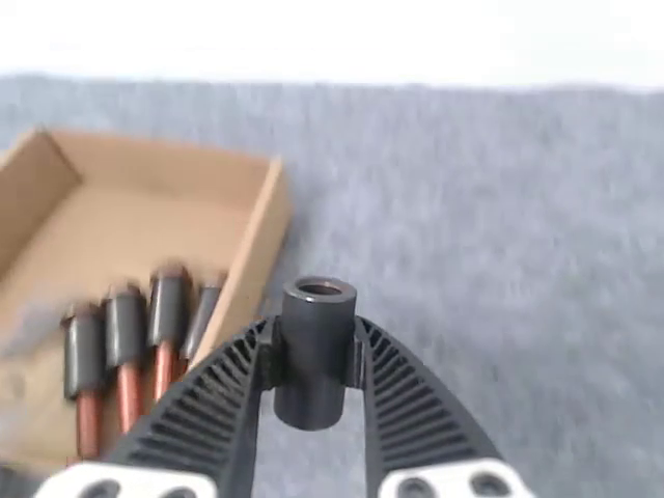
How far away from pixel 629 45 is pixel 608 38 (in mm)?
17

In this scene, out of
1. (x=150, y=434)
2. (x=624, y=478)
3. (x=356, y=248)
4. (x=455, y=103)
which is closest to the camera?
(x=150, y=434)

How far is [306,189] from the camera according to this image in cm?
29.0

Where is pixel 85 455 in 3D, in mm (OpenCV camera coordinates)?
(-109, 88, 200)

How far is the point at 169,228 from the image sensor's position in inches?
11.26

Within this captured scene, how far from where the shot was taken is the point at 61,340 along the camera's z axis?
245 mm

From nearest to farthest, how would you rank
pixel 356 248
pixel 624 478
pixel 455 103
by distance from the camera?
pixel 624 478 → pixel 356 248 → pixel 455 103

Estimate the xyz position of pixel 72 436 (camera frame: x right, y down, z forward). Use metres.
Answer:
(-0.124, 0.085, 0.214)

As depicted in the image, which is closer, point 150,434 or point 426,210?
point 150,434

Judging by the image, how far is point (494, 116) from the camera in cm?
32.6

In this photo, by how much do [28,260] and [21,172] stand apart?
51mm

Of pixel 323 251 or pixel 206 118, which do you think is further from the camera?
pixel 206 118

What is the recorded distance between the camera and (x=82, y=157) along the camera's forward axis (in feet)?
0.95

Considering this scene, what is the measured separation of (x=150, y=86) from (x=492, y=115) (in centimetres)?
26.1

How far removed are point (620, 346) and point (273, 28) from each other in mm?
303

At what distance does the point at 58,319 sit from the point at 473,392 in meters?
0.22

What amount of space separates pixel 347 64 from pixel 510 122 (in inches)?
5.06

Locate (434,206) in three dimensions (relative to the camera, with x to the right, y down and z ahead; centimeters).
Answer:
(5.4, -2.5, 27.3)

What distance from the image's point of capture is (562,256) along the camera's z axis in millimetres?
255

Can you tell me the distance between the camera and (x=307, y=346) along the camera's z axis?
115mm

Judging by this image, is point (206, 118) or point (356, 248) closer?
point (356, 248)

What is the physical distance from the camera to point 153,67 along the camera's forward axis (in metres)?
0.38

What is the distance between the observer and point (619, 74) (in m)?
0.35
